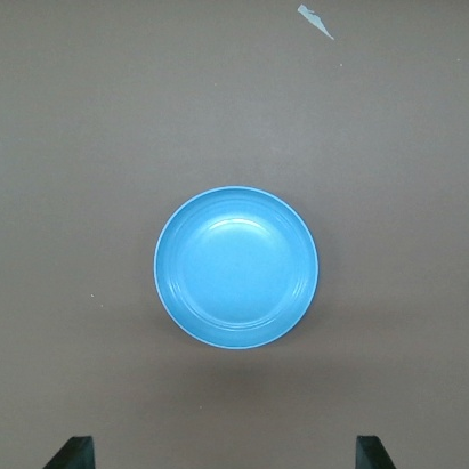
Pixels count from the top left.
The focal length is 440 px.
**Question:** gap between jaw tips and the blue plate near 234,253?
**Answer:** 39.4 cm.

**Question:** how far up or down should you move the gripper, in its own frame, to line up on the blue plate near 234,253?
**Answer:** 5.9 cm up.

